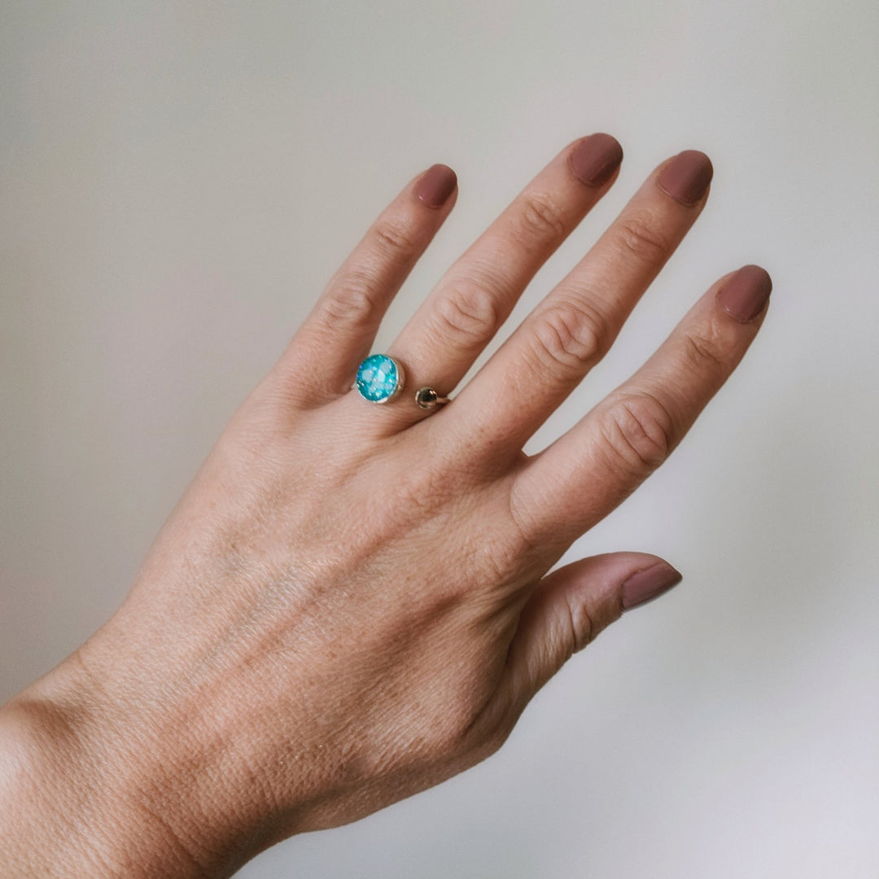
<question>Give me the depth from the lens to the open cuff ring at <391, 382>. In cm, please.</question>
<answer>28</answer>
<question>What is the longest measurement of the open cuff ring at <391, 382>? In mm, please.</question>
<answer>20</answer>
